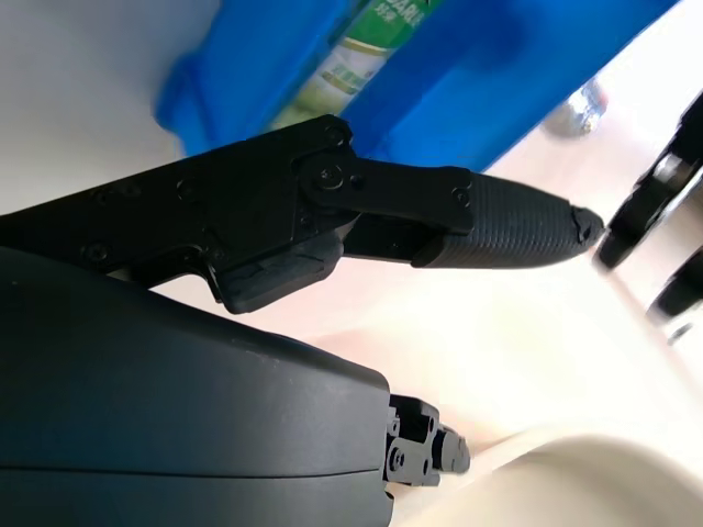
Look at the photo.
Camera-wise, the spot at column 481, row 120 or the spot at column 448, row 376, which is closer?
A: the spot at column 448, row 376
B: the spot at column 481, row 120
Answer: B
The spot at column 46, row 108 to the spot at column 481, row 120, how far?
A: 36.3 cm
B: 22.7 cm
C: 92.8 cm
D: 58.0 cm
Answer: B
Could you estimate how far the spot at column 159, row 55 is from the camera?
A: 19.3 cm
B: 5.2 cm
C: 10.0 cm
Answer: A
